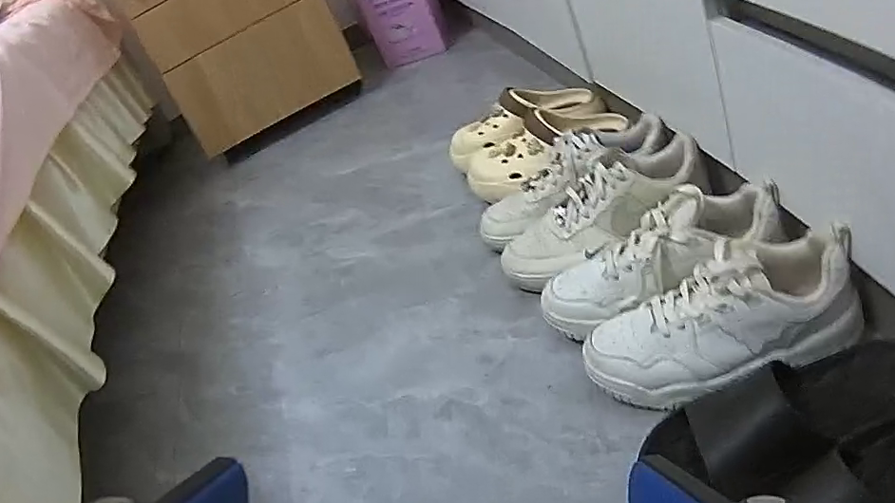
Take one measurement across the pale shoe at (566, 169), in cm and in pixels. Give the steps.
Physical size ≈ 27.3 cm
Edge pixels: (479, 226), (652, 115)
Apparent size = √((652 - 479)² + (226 - 115)²) = 206 px
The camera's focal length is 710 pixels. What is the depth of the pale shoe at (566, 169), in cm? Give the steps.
Distance from the camera = focal length × physical size / apparent size = 710 × 27.3 / 206 = 94.1 cm
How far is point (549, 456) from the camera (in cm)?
67.5
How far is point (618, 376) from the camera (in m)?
0.664
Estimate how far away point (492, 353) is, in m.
0.812
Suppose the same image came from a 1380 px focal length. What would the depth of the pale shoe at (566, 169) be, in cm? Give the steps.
Distance from the camera = focal length × physical size / apparent size = 1380 × 27.3 / 206 = 182.9 cm
